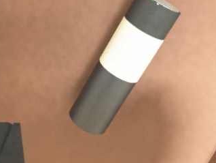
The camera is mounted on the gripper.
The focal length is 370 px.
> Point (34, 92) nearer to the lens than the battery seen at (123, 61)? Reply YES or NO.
NO
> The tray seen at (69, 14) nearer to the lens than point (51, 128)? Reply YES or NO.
YES
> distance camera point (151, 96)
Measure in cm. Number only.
19.7
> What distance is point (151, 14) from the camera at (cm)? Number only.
15.7
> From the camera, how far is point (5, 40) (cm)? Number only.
18.1
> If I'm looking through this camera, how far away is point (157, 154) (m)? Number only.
0.214
